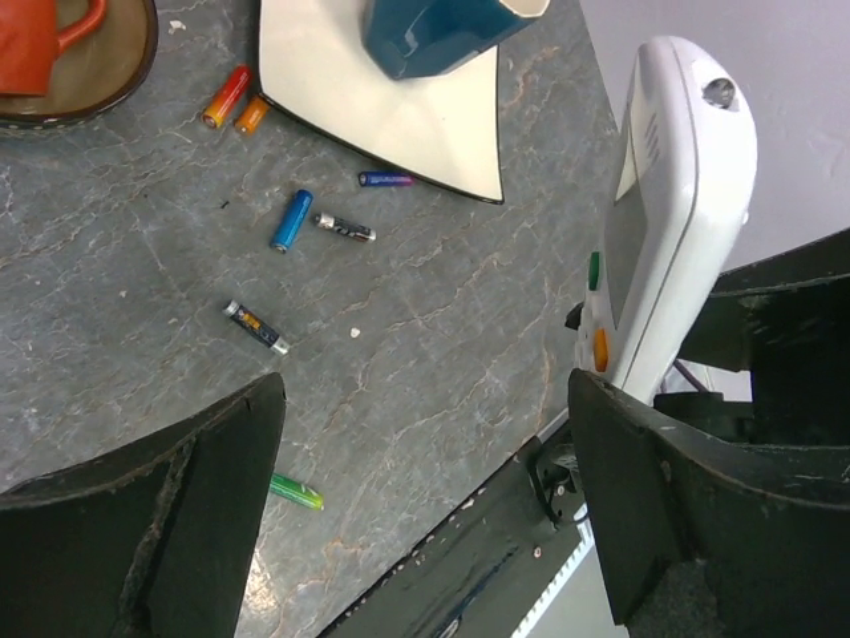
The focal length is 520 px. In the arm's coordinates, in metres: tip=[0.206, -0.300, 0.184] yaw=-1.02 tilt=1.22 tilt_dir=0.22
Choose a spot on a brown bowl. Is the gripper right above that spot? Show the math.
Brown bowl: at (101, 69)
Going straight down, the gripper lands at: (210, 412)
Offset right in the image ≈ -0.075 m
Offset up in the image ≈ 0.145 m
Image right, in the arm's axes = (cos(yaw), sin(yaw)) = (cos(-1.02), sin(-1.02)) = (0.523, -0.852)
Image up, in the arm's axes = (-sin(yaw), cos(yaw)) = (0.852, 0.523)
Move = offset right × image right + offset up × image up = -0.075 × (0.523, -0.852) + 0.145 × (0.852, 0.523) = (0.084, 0.140) m
Target = tip + move = (0.206, -0.300) + (0.084, 0.140) = (0.290, -0.160) m
Distance to move = √(0.084² + 0.140²) = 0.163 m
Lined up (within 0.02 m)? 0.163 ≥ 0.02, so no
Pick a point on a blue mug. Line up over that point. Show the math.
Blue mug: at (417, 39)
Going straight down, the gripper lands at: (210, 412)
Offset right in the image ≈ 0.086 m
Offset up in the image ≈ 0.238 m
Image right, in the arm's axes = (cos(yaw), sin(yaw)) = (cos(-1.02), sin(-1.02)) = (0.523, -0.852)
Image up, in the arm's axes = (-sin(yaw), cos(yaw)) = (0.852, 0.523)
Move = offset right × image right + offset up × image up = 0.086 × (0.523, -0.852) + 0.238 × (0.852, 0.523) = (0.248, 0.051) m
Target = tip + move = (0.206, -0.300) + (0.248, 0.051) = (0.454, -0.249) m
Distance to move = √(0.248² + 0.051²) = 0.253 m
Lined up before the move (within 0.02 m)? 0.253 ≥ 0.02, so no
